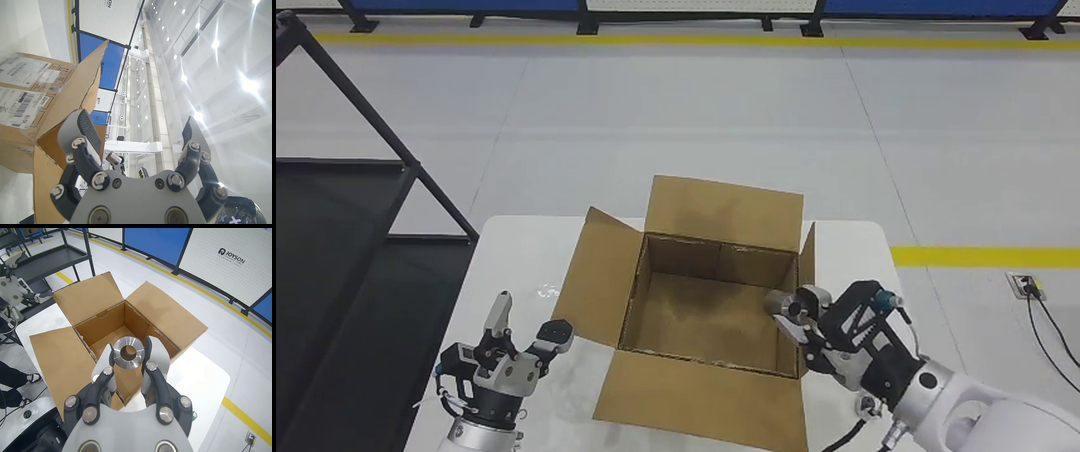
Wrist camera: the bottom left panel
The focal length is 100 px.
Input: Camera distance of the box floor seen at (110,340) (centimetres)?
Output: roughly 50.3 cm
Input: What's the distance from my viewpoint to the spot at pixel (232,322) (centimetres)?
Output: roughly 152.8 cm
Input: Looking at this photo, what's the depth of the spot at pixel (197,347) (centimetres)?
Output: roughly 126.1 cm
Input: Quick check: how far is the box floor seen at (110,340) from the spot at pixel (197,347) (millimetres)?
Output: roughly 1183 mm
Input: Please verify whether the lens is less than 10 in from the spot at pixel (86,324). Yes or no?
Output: no
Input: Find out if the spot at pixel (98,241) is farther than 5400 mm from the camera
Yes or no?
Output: no
